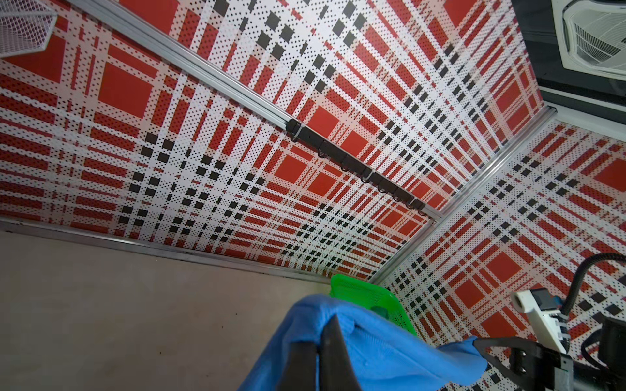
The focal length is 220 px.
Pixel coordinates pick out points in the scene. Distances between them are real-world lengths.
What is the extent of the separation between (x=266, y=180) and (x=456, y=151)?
618 mm

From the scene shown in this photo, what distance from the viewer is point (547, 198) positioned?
2.250 feet

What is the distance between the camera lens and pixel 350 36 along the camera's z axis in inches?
17.73

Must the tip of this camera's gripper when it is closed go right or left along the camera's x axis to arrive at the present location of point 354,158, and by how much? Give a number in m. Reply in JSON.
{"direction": "right", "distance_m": 0.103}

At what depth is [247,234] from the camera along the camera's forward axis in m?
0.707

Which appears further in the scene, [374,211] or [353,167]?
[374,211]

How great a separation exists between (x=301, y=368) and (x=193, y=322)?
0.573 m

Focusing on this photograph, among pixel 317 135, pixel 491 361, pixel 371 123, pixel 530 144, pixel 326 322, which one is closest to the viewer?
pixel 326 322

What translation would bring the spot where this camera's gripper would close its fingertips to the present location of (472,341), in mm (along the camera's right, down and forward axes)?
(265, 184, 278)

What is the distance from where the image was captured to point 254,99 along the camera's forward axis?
445mm

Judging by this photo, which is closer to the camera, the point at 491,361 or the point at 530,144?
the point at 491,361

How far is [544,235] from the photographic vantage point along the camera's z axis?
66.8cm

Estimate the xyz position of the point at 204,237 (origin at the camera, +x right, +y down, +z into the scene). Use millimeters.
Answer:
(-337, 125, 662)

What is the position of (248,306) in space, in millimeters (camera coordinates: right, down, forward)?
(-190, 295, 617)

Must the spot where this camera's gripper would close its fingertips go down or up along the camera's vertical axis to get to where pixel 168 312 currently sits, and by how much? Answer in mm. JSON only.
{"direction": "down", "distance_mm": 198}

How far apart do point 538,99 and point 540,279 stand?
0.522 m

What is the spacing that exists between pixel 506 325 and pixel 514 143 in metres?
0.563

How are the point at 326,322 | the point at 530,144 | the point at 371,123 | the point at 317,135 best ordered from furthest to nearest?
the point at 530,144
the point at 371,123
the point at 317,135
the point at 326,322

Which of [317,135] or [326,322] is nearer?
[326,322]

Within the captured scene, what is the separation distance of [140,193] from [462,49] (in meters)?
0.842

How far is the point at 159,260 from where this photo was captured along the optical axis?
56.1 centimetres

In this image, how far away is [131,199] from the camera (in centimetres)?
52.6

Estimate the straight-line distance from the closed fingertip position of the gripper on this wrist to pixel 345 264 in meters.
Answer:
0.901

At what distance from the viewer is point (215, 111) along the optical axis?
1.541 feet

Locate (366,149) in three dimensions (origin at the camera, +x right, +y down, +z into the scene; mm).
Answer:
(143, -116, 623)

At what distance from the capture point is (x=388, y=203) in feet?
2.644

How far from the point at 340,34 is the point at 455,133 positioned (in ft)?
1.544
